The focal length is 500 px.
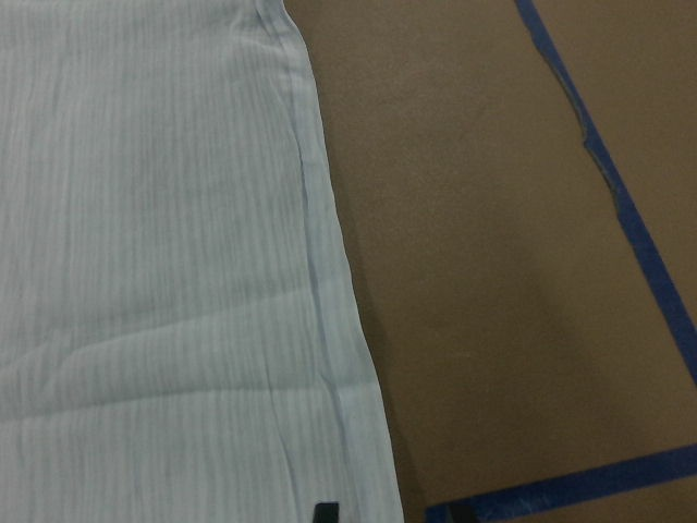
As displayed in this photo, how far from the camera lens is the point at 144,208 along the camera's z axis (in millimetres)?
246

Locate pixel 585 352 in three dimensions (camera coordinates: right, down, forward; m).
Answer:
(0.094, 0.037, 0.202)

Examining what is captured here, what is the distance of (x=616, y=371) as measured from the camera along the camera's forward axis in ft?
0.650

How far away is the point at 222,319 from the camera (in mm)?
220

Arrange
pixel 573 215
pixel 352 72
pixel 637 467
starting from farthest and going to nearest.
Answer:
pixel 352 72, pixel 573 215, pixel 637 467

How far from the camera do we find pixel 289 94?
0.871 ft

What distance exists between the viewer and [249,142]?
25.5 centimetres

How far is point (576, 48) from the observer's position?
264mm

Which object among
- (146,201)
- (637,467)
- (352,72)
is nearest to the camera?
(637,467)

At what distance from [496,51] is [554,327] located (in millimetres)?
151

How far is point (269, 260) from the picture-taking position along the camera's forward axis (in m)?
0.229

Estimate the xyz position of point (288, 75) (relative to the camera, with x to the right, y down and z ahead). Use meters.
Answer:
(-0.033, -0.099, 0.270)

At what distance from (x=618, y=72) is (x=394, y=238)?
146 millimetres

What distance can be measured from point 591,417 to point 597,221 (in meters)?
0.085

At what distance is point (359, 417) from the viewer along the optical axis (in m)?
0.199

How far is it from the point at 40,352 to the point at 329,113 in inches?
6.90

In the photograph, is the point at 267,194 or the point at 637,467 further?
the point at 267,194

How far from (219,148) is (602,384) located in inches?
8.04

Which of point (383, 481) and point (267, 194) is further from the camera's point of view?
point (267, 194)

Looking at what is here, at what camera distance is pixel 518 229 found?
0.226m

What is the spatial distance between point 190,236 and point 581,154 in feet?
0.619

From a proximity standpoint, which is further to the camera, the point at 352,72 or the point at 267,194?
the point at 352,72

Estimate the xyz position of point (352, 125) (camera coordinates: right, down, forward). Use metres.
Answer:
(0.001, -0.068, 0.256)
